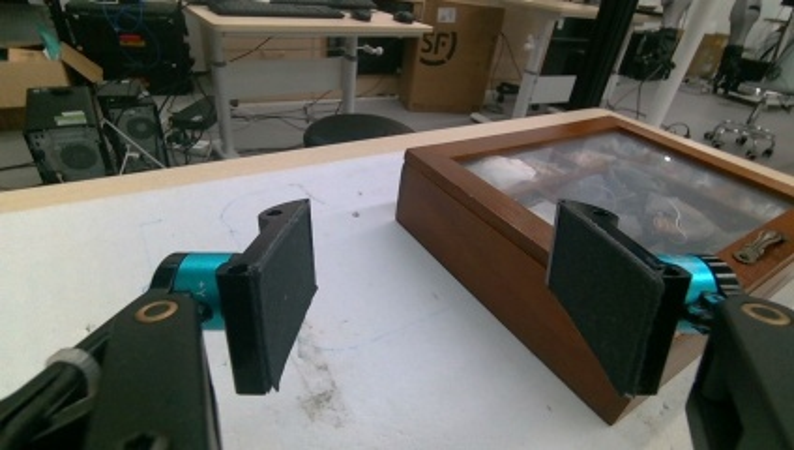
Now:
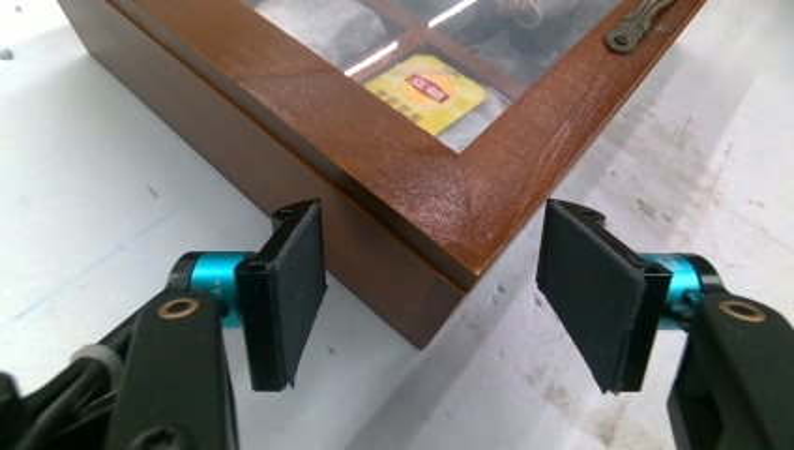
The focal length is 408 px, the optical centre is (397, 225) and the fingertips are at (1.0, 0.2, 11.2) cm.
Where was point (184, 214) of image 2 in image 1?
[454, 312]
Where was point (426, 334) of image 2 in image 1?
[612, 413]
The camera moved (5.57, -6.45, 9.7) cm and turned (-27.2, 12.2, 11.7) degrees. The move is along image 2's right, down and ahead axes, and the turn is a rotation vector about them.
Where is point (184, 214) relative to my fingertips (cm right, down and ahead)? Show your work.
In image 1: (454, 312)
Lens distortion: small
Corrected for the turn = (454, 312) rotated by (27.2, -12.2, -11.7) degrees = (362, 111)
Disparity in x = 362 - 184 = 178 px
Pixels from centre = 362 - 397 = -35 px
Depth = (focal length * move right - pixels from centre * move ahead) / disparity = (408 * 5.57 - (-35) * 9.7) / 178 = (2272.56 - (-339.5)) / 178 = 2612.06 / 178 = 14.7 cm
Right of the camera = (x - centre x) * depth / focal length = (184 - 397) * 14.7 / 408 = -7.7 cm
Down from the camera = (y - centre y) * depth / focal length = (214 - 225) * 14.7 / 408 = -0.4 cm
From the fingertips = (right, down, depth) - fingertips = (-7.7, -0.4, 14.7) - (1.0, 0.2, 11.2) = (-8.7, -0.6, 3.5) cm
Would closing now pinch that exact spot? no
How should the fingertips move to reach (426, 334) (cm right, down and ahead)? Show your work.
In image 1: (612, 413)
Lens distortion: small
Corrected for the turn = (612, 413) rotated by (27.2, -12.2, -11.7) degrees = (510, 170)
Disparity in y = 170 - 334 = -164 px
Pixels from centre = 170 - 225 = -55 px
Depth = (focal length * move down - pixels from centre * move ahead) / disparity = (408 * (-6.45) - (-55) * 9.7) / (-164) = (-2631.6 - (-533.5)) / (-164) = -2098.1 / (-164) = 12.8 cm
Right of the camera = (x - centre x) * depth / focal length = (426 - 397) * 12.8 / 408 = 0.9 cm
Down from the camera = (y - centre y) * depth / focal length = (334 - 225) * 12.8 / 408 = 3.4 cm
From the fingertips = (right, down, depth) - fingertips = (0.9, 3.4, 12.8) - (1.0, 0.2, 11.2) = (-0.1, 3.2, 1.6) cm
Would closing now pinch that exact spot? no
